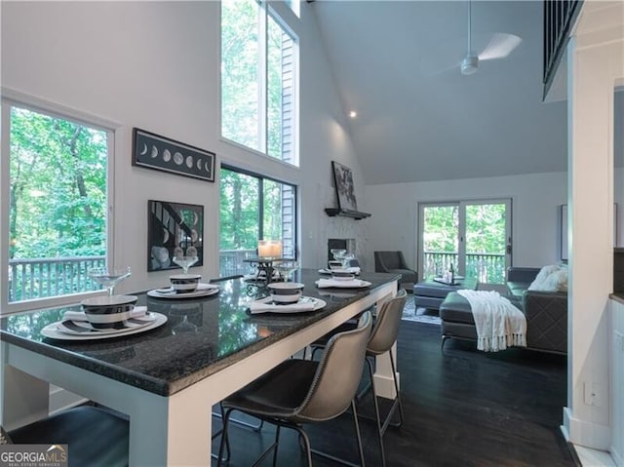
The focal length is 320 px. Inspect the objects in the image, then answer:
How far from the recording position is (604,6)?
171 cm

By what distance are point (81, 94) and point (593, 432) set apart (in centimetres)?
401

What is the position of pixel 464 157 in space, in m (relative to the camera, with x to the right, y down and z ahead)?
(3.17, -1.58, 6.73)

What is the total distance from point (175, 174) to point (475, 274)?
643cm

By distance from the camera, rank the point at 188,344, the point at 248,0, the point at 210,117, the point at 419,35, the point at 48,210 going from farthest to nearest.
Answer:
the point at 419,35, the point at 248,0, the point at 210,117, the point at 48,210, the point at 188,344

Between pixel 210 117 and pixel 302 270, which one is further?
pixel 210 117

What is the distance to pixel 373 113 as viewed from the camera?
660 cm

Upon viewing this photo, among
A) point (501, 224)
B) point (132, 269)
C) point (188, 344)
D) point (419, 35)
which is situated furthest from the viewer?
point (501, 224)

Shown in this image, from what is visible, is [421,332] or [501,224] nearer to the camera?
[421,332]

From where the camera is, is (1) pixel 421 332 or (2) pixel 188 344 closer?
(2) pixel 188 344

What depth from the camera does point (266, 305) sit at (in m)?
1.23

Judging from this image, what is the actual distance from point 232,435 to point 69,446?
1253 millimetres

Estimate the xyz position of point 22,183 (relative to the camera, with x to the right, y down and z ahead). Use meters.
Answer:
(-1.93, -0.33, 2.17)

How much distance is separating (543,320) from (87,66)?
440 cm

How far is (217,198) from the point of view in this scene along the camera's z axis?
12.2ft

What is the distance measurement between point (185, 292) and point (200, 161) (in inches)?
88.5

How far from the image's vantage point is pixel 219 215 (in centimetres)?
380

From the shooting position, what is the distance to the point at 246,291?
5.66 feet

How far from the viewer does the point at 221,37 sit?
3838 millimetres

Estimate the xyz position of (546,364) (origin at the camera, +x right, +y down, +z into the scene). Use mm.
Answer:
(2222, 1238, 3072)

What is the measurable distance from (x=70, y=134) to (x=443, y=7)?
5062mm

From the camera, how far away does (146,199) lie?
292cm

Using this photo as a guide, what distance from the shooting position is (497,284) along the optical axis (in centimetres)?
692
